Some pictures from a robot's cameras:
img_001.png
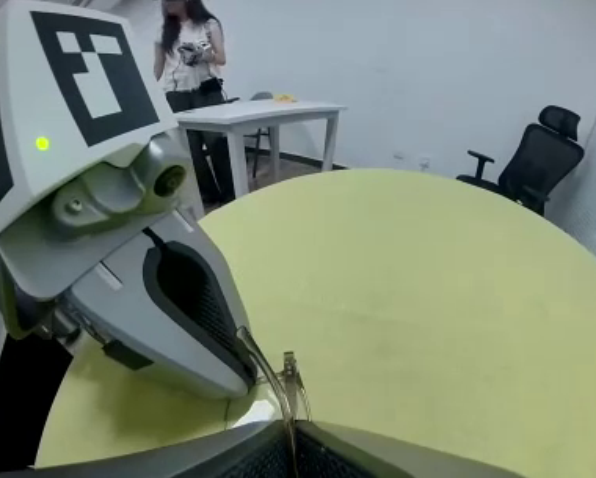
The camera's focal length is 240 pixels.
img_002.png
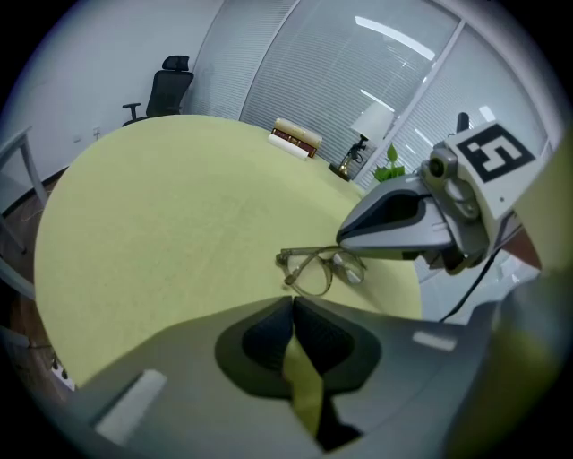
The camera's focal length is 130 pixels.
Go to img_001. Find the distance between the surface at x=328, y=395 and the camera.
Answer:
I'd say 0.130 m.
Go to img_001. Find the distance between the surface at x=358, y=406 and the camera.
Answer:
Somewhere near 0.124 m.
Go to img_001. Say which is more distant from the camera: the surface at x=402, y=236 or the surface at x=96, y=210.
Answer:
That's the surface at x=402, y=236.
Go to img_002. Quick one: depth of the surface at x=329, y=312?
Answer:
I'd say 0.074 m.
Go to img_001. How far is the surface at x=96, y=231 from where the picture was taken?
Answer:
Its depth is about 0.080 m.
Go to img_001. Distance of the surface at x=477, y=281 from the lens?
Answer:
Its depth is about 0.236 m.
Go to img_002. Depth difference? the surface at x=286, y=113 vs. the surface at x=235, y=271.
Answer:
That's about 0.693 m.
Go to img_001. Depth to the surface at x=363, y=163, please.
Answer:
About 2.485 m.
